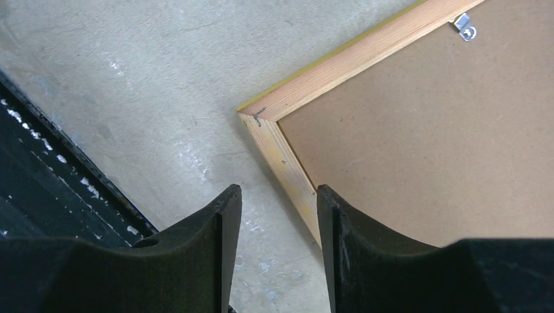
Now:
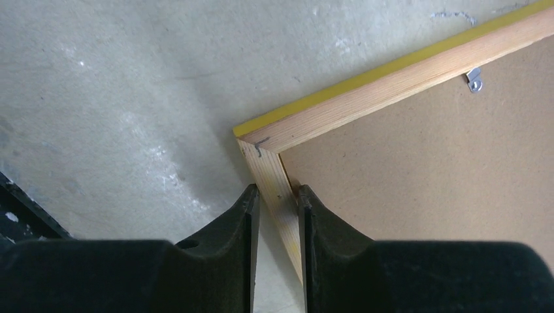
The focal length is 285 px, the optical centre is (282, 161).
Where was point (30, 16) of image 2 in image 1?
out of view
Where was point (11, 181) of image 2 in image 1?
[60, 128]
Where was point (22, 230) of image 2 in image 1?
[69, 171]
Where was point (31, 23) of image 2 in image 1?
out of view
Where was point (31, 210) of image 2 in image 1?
[75, 154]
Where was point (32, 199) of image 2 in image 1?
[75, 144]
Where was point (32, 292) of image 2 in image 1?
on the gripper
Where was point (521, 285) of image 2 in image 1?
on the gripper
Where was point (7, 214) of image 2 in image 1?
[58, 157]
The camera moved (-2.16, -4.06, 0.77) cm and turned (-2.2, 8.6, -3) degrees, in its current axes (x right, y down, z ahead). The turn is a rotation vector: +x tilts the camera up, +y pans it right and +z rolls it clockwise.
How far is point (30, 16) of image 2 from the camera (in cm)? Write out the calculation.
Same point in image 1: out of view, so can't triangulate
Estimated depth ≈ 11.0 cm
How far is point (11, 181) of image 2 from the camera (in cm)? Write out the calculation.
Same point in image 1: (60, 128)
Lens distortion: small
Without the rotation = (60, 128) rotated by (2.2, -8.6, 3) degrees = (-18, 97)
Disparity in y = 97 - 181 = -84 px
Pixels from centre = 97 - 161 = -64 px
Depth = (focal length × move down - pixels from centre × move ahead) / disparity = (285 × (-4.06) - (-64) × 0.77) / (-84) = (-1157.1 - (-49.28)) / (-84) = -1107.82 / (-84) = 13.2 cm
